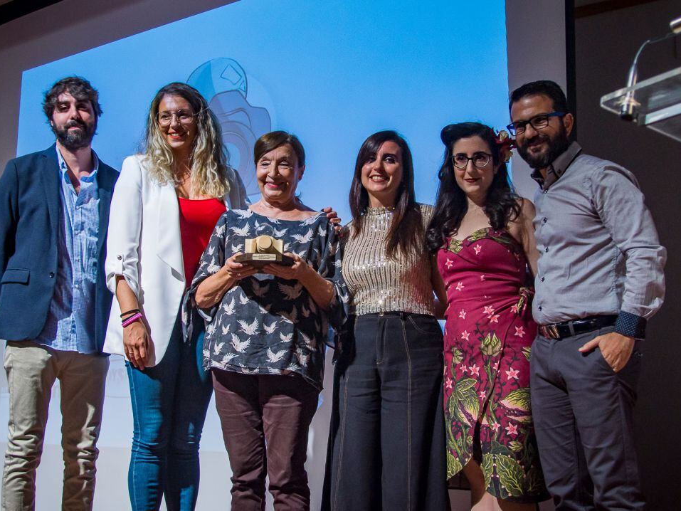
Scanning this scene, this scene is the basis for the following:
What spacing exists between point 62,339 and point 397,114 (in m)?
1.67

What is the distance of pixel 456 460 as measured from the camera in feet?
7.06

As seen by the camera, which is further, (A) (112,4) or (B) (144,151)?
(A) (112,4)

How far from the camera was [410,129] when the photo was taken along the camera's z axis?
2898mm

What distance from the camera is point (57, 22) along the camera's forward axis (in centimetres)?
406

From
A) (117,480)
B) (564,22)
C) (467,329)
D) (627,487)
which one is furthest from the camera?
(117,480)

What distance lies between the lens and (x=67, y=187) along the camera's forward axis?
3183 millimetres

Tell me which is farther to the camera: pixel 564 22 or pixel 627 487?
pixel 564 22

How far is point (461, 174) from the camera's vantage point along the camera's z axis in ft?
7.81

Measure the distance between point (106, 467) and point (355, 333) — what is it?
1736mm

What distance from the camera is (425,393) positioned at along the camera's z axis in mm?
2247

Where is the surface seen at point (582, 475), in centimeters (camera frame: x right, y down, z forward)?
(66, 60, 197)

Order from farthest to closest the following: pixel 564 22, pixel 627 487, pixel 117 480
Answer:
1. pixel 117 480
2. pixel 564 22
3. pixel 627 487

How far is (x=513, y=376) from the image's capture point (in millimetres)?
2140

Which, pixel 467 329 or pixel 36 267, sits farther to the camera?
pixel 36 267

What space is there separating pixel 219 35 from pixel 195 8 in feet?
0.80

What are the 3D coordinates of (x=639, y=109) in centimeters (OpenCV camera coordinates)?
(51, -25, 124)

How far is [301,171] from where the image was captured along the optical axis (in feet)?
8.57

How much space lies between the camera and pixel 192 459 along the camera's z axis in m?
2.53

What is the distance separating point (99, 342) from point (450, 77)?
1.81 m

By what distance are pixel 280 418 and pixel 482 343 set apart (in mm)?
683

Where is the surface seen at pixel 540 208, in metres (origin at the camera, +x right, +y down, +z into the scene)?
(0.61, -0.15, 2.21)

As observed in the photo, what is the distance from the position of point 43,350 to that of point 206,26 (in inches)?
68.4
